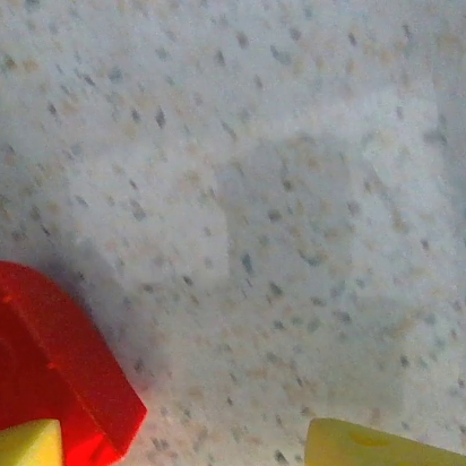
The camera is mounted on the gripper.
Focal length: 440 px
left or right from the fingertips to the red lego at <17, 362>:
left
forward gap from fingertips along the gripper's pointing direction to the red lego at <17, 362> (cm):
0.7
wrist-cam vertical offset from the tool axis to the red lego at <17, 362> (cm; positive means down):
-1.5
